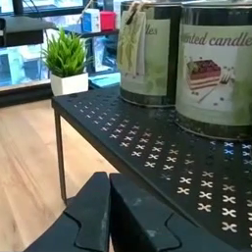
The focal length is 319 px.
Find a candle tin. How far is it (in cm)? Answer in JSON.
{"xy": [224, 65], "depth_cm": 20.2}
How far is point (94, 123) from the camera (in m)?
0.26
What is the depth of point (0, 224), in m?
0.36
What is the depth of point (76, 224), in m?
0.07
